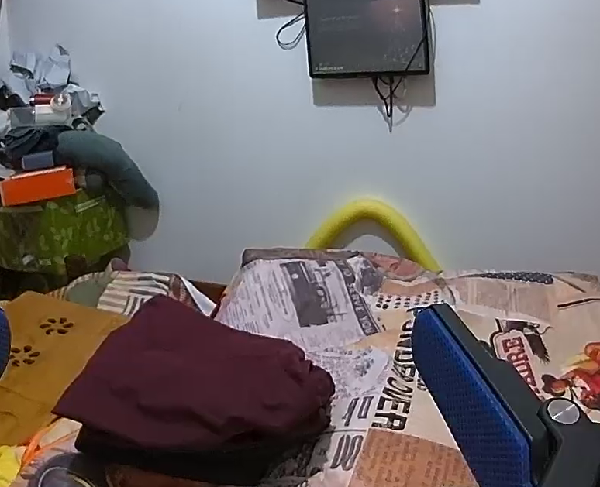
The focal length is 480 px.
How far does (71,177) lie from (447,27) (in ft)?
4.539

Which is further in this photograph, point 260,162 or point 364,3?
point 260,162

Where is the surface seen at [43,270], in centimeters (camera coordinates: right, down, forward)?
(-95.9, 12.6, 163.2)

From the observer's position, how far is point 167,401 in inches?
18.21

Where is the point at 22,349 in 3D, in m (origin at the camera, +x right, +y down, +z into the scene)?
(-0.563, 0.242, 0.865)

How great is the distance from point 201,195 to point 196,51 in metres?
0.566

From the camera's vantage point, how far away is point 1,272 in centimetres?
174.4

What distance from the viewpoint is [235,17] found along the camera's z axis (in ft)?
5.138

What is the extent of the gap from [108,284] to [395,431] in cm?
98.9

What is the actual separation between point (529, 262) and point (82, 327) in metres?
1.416

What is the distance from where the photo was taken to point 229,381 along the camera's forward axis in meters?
0.500

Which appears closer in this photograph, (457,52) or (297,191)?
(457,52)

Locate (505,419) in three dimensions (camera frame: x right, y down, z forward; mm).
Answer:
(41, 34, 83)

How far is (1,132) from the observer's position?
1.647 metres

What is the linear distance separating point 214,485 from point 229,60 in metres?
1.483

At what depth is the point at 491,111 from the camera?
142.9cm

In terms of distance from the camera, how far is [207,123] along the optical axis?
1746 mm

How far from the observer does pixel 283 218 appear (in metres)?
1.784

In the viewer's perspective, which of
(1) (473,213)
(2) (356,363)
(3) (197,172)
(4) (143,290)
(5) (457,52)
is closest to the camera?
(2) (356,363)

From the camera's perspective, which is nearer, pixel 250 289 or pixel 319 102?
pixel 250 289

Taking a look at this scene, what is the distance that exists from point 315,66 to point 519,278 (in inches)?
37.70

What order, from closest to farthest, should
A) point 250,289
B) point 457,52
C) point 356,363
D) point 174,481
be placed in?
1. point 174,481
2. point 356,363
3. point 250,289
4. point 457,52

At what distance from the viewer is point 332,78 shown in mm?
1549
